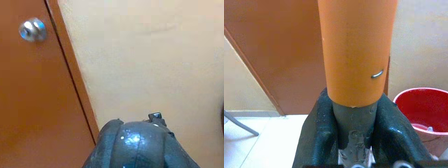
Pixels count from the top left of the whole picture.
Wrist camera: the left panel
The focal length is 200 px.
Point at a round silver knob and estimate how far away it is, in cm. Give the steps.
Location: (33, 30)
Opposite edges: (19, 34), (45, 28)
Apparent size = √((45 − 19)² + (34 − 28)²) = 27 px
True size ≈ 7.3 cm
Depth = focal length × true size ÷ apparent size = 200 × 7.3 ÷ 27 = 54.1 cm
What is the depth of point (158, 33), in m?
0.533
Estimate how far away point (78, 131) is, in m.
0.753
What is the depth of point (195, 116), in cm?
64.6
